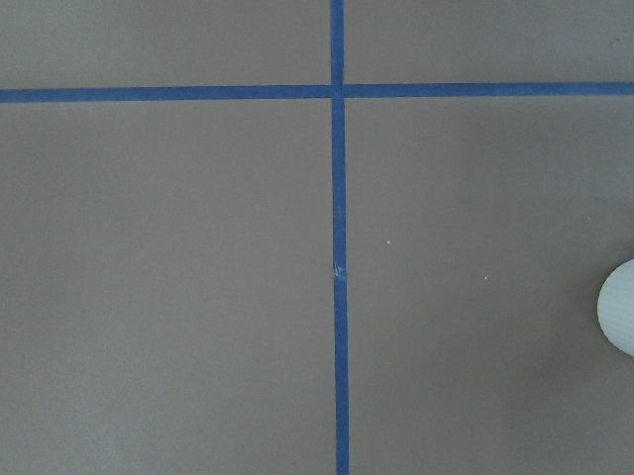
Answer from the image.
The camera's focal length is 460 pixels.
Query: Is the spot at 472,162 more than 20 cm from where the picture was taken?
Result: yes
Query: Tell me how far it is between the spot at 224,82 and the spot at 435,233. Round it.
Result: roughly 19 cm
Query: How far off is the spot at 343,102 from whoever took this picture? Round it.
Result: 34 cm.
Query: For the log: distance between the spot at 341,88 and the spot at 451,38? Round it.
Result: Just about 9 cm.
Query: How far from the camera would you say the spot at 341,88 is? Round it.
Result: The camera is 34 cm from the spot at 341,88.
Query: camera to the spot at 224,82 distance pls
Round it.
Result: Roughly 34 cm from the viewpoint.
Query: What's the spatial distance between the spot at 20,56 and the spot at 472,162? Round it.
Result: About 34 cm.
